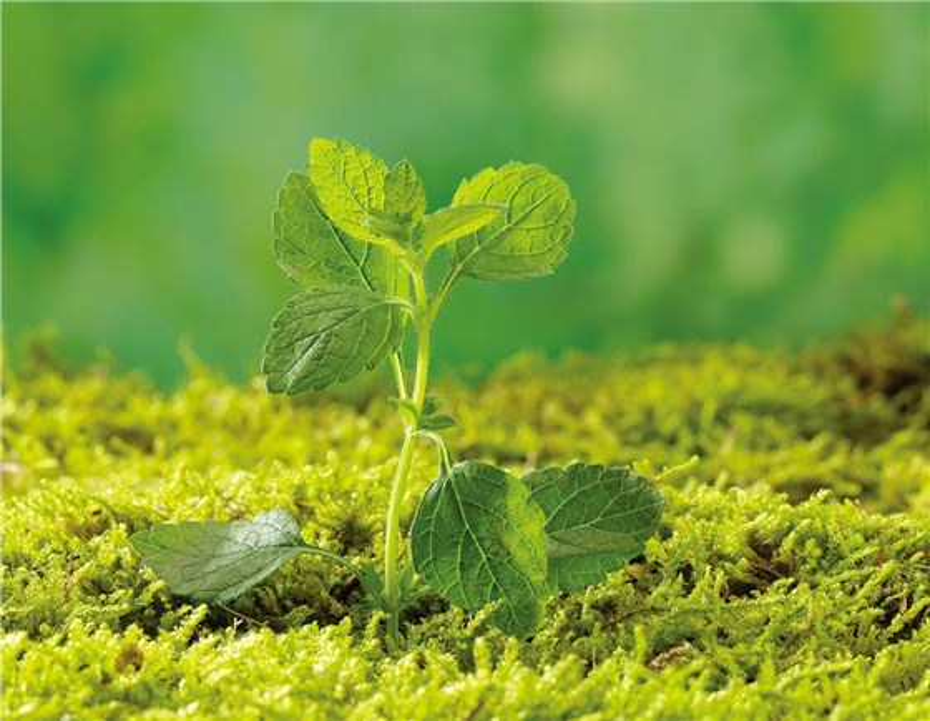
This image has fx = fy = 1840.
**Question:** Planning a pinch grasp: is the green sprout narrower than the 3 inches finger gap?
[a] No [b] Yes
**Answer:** [a] No

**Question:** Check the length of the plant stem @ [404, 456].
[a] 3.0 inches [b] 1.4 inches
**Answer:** [a] 3.0 inches

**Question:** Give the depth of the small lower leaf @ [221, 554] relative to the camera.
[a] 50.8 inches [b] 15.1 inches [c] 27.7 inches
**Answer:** [b] 15.1 inches

